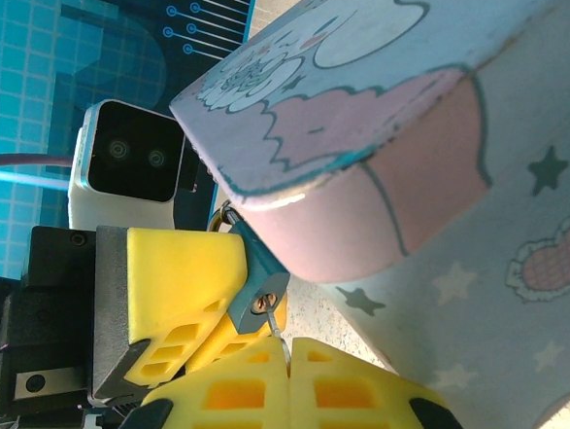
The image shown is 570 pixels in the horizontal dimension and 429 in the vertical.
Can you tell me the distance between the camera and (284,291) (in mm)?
110

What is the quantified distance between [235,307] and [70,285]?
7.8cm

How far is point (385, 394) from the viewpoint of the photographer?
0.212ft

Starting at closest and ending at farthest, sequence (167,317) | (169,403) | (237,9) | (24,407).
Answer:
(169,403), (167,317), (24,407), (237,9)

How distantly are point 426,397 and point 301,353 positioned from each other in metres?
0.026

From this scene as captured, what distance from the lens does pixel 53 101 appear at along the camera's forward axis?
65.0 cm

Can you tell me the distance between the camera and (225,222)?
128mm

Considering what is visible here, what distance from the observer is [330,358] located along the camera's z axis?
0.257 ft

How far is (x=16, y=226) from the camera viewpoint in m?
0.670

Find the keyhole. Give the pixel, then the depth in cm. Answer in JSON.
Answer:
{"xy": [270, 302], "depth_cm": 11.0}

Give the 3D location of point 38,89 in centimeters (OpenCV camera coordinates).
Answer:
(-41.9, -21.1, 63.8)

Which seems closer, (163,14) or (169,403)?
(169,403)

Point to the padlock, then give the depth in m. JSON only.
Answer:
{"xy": [255, 278], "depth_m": 0.105}

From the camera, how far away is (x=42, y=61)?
63.1 centimetres

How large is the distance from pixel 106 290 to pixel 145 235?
2.7cm

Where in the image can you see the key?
(275, 329)

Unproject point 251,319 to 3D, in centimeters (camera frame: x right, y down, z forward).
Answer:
(-1.0, 3.1, 11.1)

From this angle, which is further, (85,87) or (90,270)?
(85,87)

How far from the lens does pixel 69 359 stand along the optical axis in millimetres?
142

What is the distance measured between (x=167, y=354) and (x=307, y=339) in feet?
0.172
